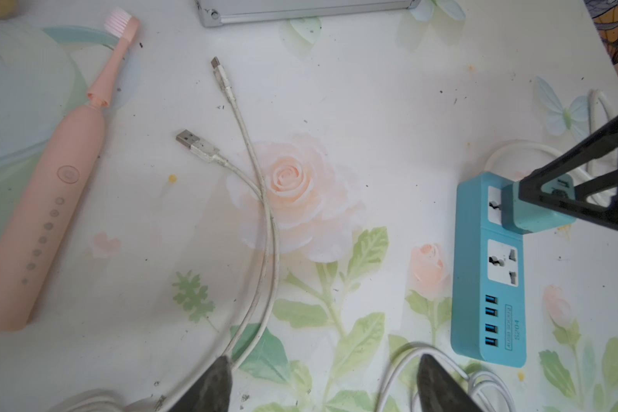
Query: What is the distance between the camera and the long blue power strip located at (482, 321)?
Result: In this image, the depth of the long blue power strip located at (482, 321) is roughly 21.5 centimetres.
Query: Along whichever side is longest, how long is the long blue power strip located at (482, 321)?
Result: End to end, the long blue power strip located at (482, 321) spans about 15.9 centimetres.
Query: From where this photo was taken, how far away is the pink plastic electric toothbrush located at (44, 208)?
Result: The camera is separated from the pink plastic electric toothbrush located at (44, 208) by 16.0 centimetres.
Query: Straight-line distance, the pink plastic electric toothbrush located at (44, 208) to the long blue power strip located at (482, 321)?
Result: Measured in 3D, the distance from the pink plastic electric toothbrush located at (44, 208) to the long blue power strip located at (482, 321) is 31.7 centimetres.
